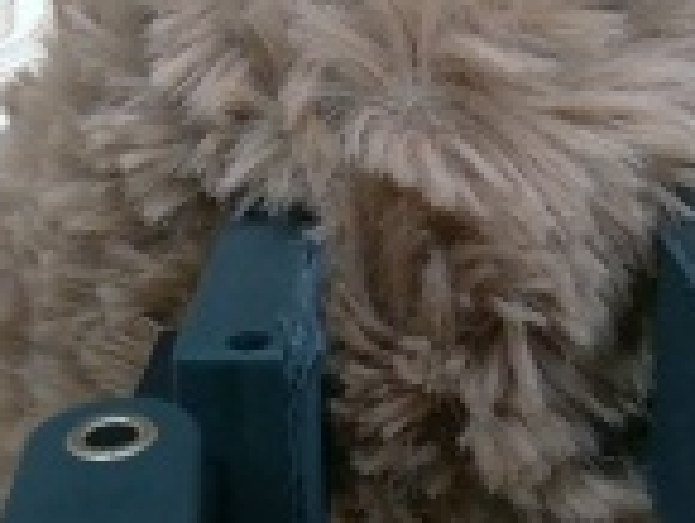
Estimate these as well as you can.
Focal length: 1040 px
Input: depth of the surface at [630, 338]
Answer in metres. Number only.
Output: 0.102
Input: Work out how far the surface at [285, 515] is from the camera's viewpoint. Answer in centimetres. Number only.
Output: 8.3
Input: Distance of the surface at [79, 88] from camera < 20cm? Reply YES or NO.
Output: YES.
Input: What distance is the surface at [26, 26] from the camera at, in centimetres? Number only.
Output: 25.4
